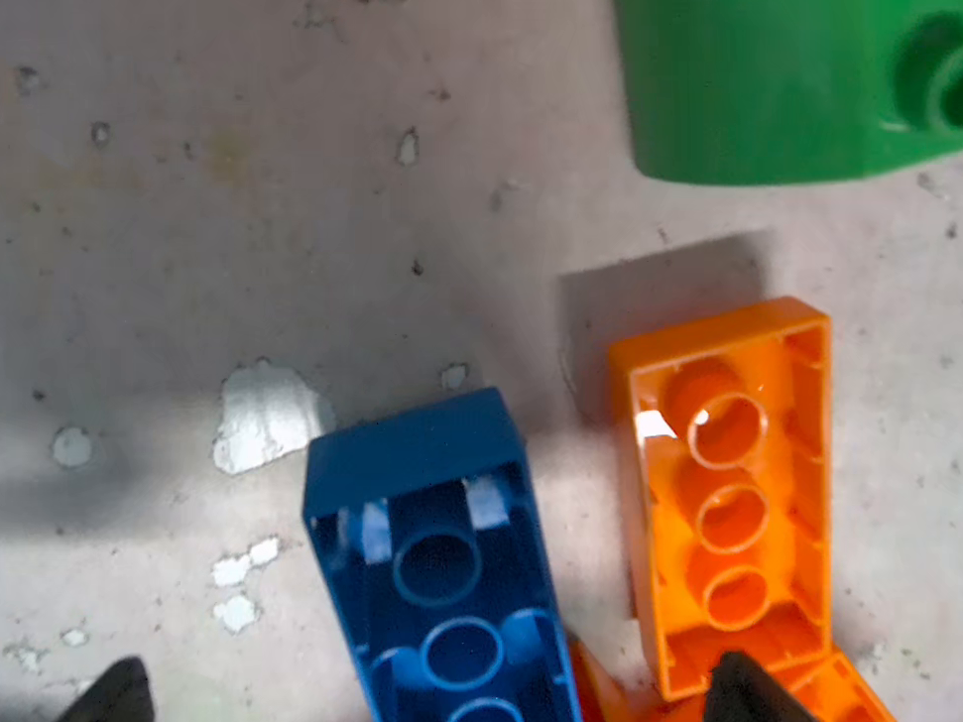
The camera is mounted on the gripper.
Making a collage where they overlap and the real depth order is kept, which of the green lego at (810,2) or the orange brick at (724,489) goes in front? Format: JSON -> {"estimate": "the green lego"}
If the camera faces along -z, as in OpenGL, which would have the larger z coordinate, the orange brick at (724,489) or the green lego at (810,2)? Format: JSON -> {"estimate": "the green lego"}
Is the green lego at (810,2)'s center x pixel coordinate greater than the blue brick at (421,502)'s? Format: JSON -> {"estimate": "yes"}
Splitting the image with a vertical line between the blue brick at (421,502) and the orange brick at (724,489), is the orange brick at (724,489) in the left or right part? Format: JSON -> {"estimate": "right"}
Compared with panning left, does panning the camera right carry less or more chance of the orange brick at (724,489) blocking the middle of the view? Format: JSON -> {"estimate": "more"}
